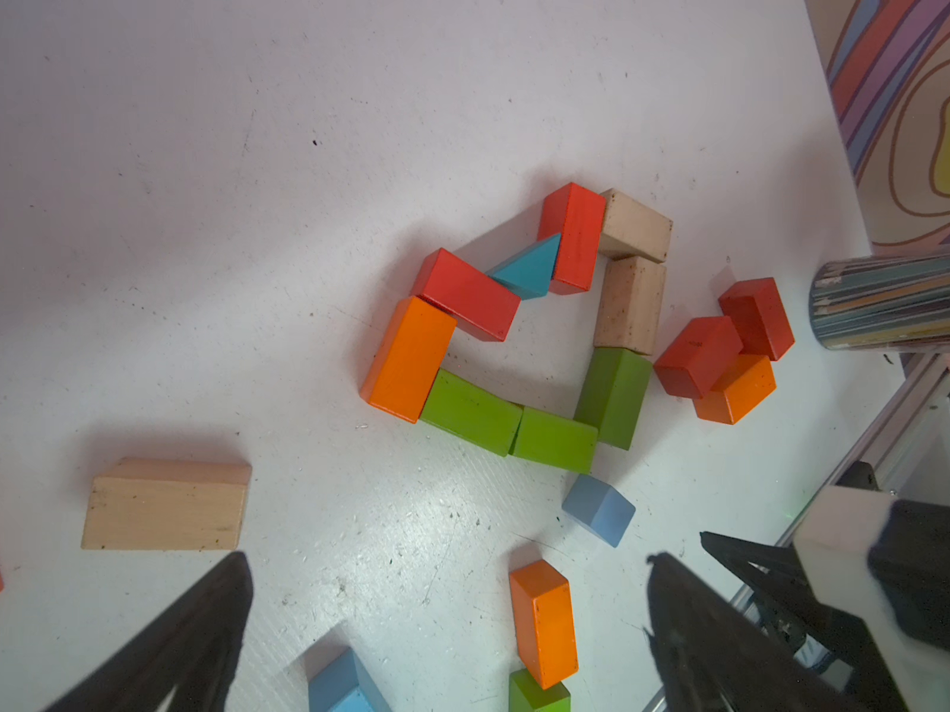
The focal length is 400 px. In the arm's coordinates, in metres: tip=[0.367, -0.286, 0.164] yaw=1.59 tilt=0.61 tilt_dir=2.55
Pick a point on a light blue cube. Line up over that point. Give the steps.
Light blue cube: at (344, 690)
Spot straight below the gripper: (349, 447)
Gap right in the picture: about -0.005 m
Gap up in the picture: about -0.116 m
Picture right, in the arm's axes = (cos(yaw), sin(yaw)) = (cos(1.59), sin(1.59)) = (-0.019, 1.000)
Picture up, in the arm's axes = (-sin(yaw), cos(yaw)) = (-1.000, -0.019)
Move = gap right * picture right + gap up * picture up = -0.005 * (-0.019, 1.000) + (-0.116) * (-1.000, -0.019) = (0.116, -0.003) m
New position = tip + move = (0.367, -0.286) + (0.116, -0.003) = (0.483, -0.289) m
Distance to move = sqrt(0.116^2 + (-0.003)^2) = 0.116 m
Lined up before moving (within 0.02 m)? 0.116 >= 0.02, so no
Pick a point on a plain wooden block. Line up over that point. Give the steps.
Plain wooden block: at (165, 505)
Spot straight below the gripper: (349, 447)
Gap right in the picture: about -0.083 m
Gap up in the picture: about -0.012 m
Picture right, in the arm's axes = (cos(yaw), sin(yaw)) = (cos(1.59), sin(1.59)) = (-0.019, 1.000)
Picture up, in the arm's axes = (-sin(yaw), cos(yaw)) = (-1.000, -0.019)
Move = gap right * picture right + gap up * picture up = -0.083 * (-0.019, 1.000) + (-0.012) * (-1.000, -0.019) = (0.014, -0.083) m
New position = tip + move = (0.367, -0.286) + (0.014, -0.083) = (0.381, -0.369) m
Distance to move = sqrt(0.014^2 + (-0.083)^2) = 0.084 m
Lined up before moving (within 0.02 m)? 0.084 >= 0.02, so no
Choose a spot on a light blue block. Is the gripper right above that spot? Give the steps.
Light blue block: at (597, 505)
Spot straight below the gripper: (349, 447)
Gap right in the picture: about 0.160 m
Gap up in the picture: about -0.045 m
Picture right, in the arm's axes = (cos(yaw), sin(yaw)) = (cos(1.59), sin(1.59)) = (-0.019, 1.000)
Picture up, in the arm's axes = (-sin(yaw), cos(yaw)) = (-1.000, -0.019)
Move = gap right * picture right + gap up * picture up = 0.160 * (-0.019, 1.000) + (-0.045) * (-1.000, -0.019) = (0.042, 0.161) m
New position = tip + move = (0.367, -0.286) + (0.042, 0.161) = (0.409, -0.125) m
Distance to move = sqrt(0.042^2 + 0.161^2) = 0.166 m
Lined up (within 0.02 m)? 0.166 >= 0.02, so no
